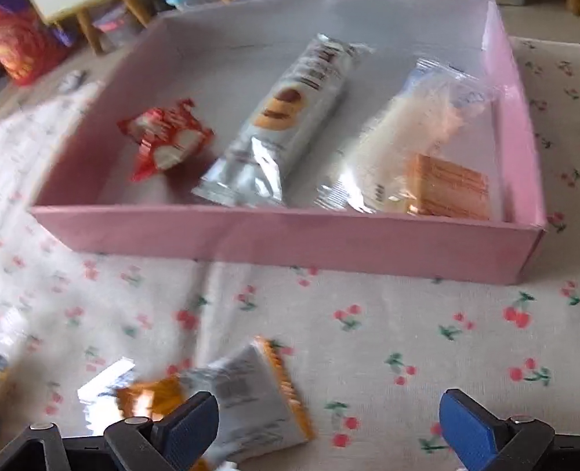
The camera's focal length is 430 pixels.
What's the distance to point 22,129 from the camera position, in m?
Around 0.367 m.

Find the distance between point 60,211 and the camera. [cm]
Somewhere near 19.9 cm.

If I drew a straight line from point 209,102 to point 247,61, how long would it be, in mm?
It's about 49 mm.

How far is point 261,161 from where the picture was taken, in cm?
21.1 cm from the camera.

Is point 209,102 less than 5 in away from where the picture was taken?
No

